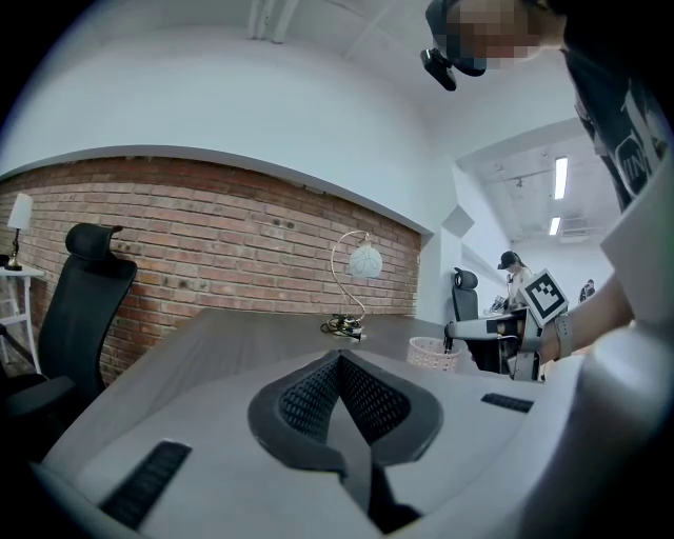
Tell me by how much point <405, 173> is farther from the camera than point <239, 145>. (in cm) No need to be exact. roughly 49 centimetres
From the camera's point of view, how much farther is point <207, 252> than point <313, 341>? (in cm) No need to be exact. roughly 13 centimetres
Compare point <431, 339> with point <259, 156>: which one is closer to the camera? point <431, 339>
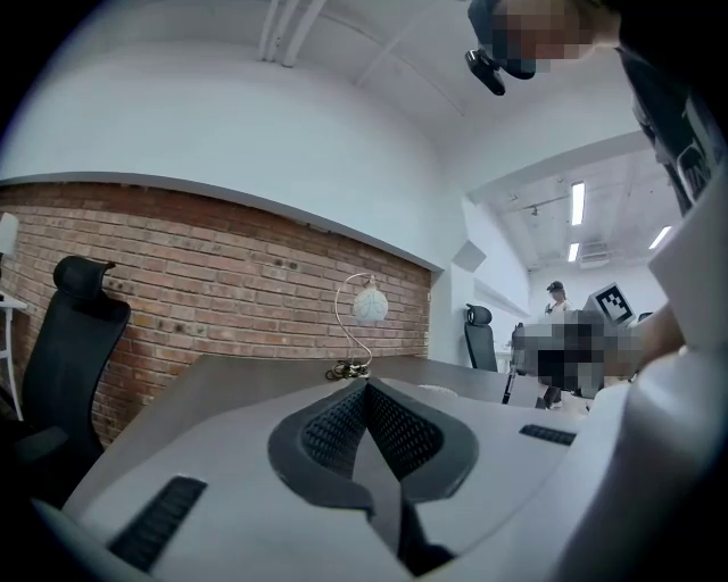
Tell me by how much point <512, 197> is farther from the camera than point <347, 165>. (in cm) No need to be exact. roughly 123 centimetres
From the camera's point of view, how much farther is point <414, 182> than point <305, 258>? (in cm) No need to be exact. roughly 38 centimetres
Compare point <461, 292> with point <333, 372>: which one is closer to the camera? point <333, 372>
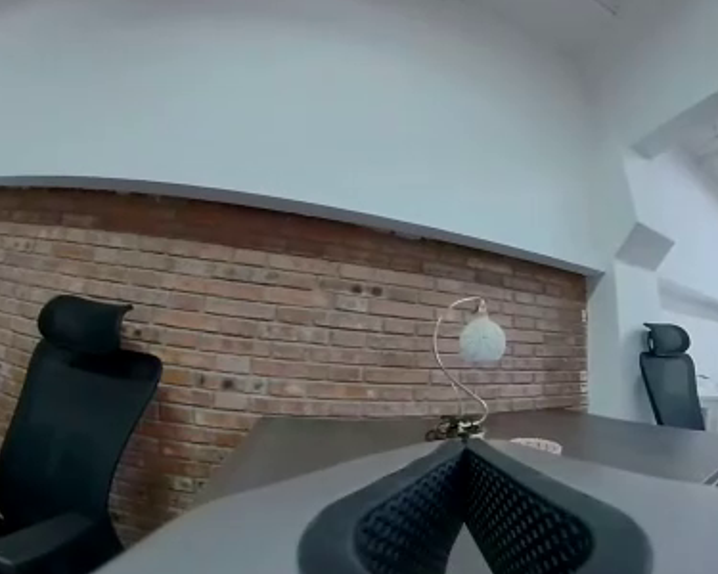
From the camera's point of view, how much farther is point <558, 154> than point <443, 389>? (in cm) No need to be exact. roughly 16 centimetres
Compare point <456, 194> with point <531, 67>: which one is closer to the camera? point <456, 194>
